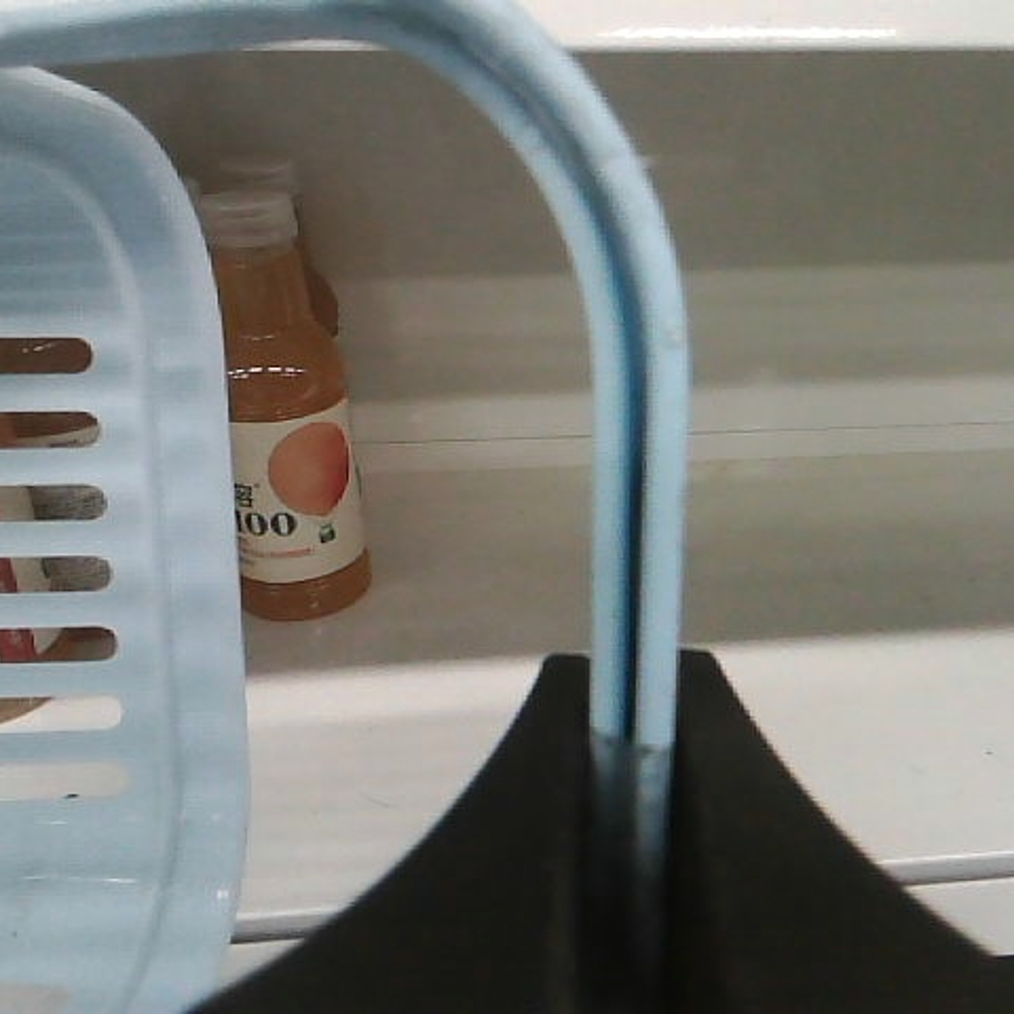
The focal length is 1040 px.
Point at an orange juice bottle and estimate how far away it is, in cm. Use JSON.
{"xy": [301, 518], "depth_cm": 53.7}
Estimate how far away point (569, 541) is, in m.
0.578
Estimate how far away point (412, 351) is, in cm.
60.8
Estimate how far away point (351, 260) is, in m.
0.566
